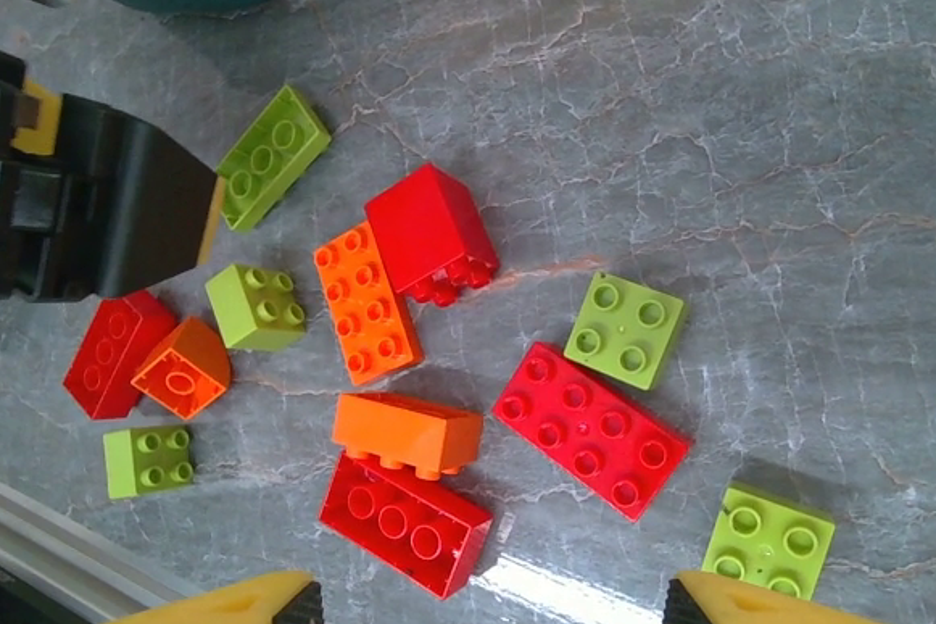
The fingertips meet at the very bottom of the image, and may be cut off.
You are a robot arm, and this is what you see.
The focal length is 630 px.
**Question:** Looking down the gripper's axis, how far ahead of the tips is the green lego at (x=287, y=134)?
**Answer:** roughly 233 mm

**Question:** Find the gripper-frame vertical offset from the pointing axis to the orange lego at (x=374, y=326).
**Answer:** down 29 mm

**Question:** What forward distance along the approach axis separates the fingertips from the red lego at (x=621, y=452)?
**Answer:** roughly 106 mm

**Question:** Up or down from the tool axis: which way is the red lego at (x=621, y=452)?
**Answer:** down

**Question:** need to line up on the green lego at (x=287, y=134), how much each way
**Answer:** left 93 mm; up 41 mm

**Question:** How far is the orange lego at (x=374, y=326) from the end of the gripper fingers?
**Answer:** roughly 182 mm

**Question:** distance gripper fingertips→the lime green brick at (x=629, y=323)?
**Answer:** roughly 133 mm

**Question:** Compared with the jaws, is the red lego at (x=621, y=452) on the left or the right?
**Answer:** right

